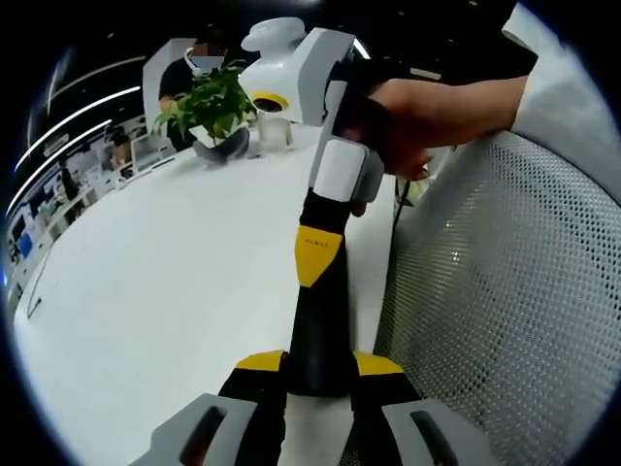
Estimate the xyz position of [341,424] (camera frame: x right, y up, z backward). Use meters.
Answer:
(0.012, -0.104, -0.089)

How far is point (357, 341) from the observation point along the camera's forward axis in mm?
136

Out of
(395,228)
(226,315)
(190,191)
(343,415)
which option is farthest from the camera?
(190,191)

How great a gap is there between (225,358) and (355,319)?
10.2 cm

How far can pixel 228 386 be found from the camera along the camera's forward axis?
6.6 centimetres

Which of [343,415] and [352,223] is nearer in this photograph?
[343,415]

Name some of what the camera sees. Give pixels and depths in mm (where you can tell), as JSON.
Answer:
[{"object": "white table", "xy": [175, 281], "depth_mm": 172}, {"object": "potted plant", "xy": [210, 107], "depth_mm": 418}, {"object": "slim black remote", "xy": [317, 329], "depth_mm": 124}, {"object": "glass jar", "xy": [272, 126]}]

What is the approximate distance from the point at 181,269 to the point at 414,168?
0.25m

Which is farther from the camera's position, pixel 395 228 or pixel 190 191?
pixel 190 191

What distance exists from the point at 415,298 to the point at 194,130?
2.283ft

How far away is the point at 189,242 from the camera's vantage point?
223 mm

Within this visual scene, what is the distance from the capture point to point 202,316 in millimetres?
145

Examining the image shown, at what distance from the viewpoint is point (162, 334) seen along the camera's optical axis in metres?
0.12

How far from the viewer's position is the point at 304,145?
0.62 meters

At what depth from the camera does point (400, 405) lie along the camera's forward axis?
0.05 m

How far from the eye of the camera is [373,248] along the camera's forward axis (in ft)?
0.71

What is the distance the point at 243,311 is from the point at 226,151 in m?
0.53

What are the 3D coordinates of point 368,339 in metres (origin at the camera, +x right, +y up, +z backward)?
(0.034, -0.065, -0.137)
